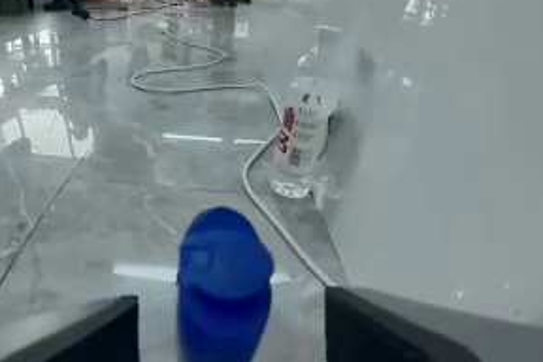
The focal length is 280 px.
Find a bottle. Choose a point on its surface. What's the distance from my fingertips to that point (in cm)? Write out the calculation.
Where the fingertips would meet: at (255, 283), depth ~ 11.0 cm
Bottle: at (310, 100), depth ~ 32.4 cm
Forward = object depth - fingertip depth = 32.4 - 11.0 = 21.4 cm
Right of the fingertips ~ 7.9 cm
Down from the fingertips ~ -11.5 cm
Straight-line distance = sqrt(forward**2 + right**2 + down**2) = sqrt(21.4**2 + 7.9**2 + (-11.5)**2) = 25.5 cm
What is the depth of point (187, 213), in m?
0.350
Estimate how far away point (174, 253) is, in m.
0.297
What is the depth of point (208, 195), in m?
0.385
